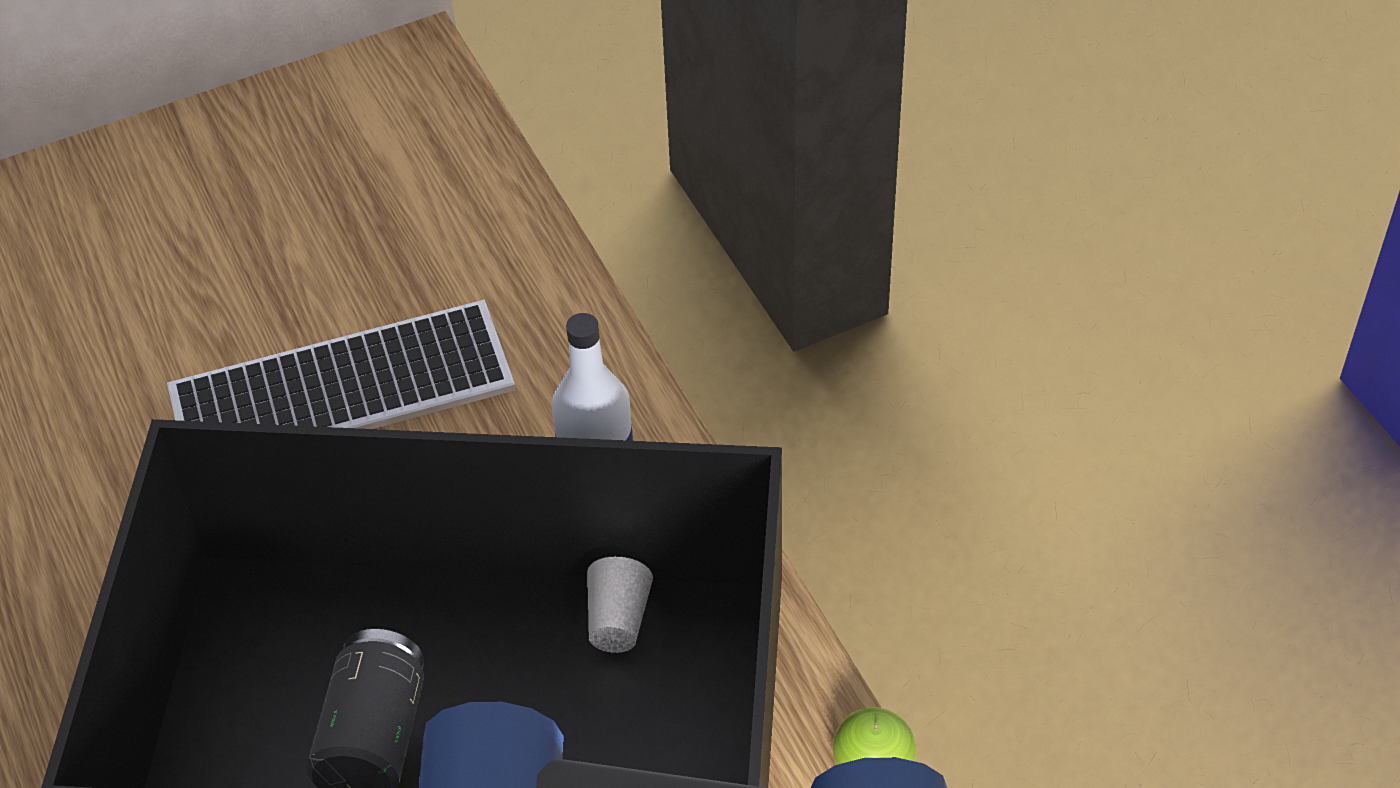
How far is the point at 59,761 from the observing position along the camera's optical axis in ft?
5.986

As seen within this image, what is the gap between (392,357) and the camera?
7.744 ft

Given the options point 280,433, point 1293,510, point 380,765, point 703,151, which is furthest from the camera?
point 703,151

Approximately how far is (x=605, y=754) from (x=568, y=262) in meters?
0.641

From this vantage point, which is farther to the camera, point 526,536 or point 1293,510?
point 1293,510

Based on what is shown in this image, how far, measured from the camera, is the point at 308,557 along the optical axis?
7.225 ft

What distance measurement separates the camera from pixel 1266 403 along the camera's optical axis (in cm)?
328.4

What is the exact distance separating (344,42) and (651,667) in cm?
100.1

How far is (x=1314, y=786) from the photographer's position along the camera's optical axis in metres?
2.877

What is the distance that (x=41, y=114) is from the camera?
2.574 metres

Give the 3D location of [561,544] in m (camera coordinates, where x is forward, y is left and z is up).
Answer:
(2.149, 0.138, -0.150)

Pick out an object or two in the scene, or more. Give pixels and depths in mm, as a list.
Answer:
- cup [616,602]: 2098 mm
- keyboard [358,376]: 2349 mm

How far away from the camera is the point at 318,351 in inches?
93.25

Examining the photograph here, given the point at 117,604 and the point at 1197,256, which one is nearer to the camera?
the point at 117,604

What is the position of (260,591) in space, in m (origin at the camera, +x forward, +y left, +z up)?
(2.189, 0.445, -0.200)

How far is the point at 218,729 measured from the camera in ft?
6.855

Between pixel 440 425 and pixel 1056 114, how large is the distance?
1.710 meters

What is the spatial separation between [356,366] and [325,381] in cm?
3.8
